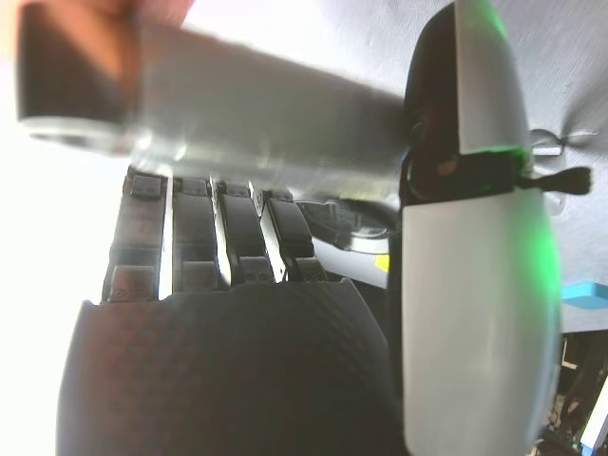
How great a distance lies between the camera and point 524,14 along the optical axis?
0.384 feet

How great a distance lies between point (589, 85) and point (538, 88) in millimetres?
21

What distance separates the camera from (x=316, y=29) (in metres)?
0.15

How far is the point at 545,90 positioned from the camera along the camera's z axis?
14.4 cm

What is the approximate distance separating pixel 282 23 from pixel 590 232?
0.911 feet

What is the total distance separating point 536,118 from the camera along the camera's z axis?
15.9 cm

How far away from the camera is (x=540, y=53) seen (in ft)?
0.42

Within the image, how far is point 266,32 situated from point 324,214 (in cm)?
24.5

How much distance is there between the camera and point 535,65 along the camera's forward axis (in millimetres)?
134

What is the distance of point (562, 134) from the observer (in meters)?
0.16

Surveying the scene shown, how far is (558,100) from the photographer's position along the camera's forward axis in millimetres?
145

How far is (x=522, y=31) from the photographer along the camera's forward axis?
12.3 centimetres

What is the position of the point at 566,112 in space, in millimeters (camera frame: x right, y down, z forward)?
(136, -69, 150)

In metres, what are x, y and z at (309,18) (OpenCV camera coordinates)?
(0.002, -0.116, 0.150)

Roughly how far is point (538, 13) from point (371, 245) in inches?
12.53

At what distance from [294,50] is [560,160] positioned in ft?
0.57

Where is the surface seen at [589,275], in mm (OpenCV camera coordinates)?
(295, 31, 299)

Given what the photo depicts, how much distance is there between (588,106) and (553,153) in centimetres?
3.5
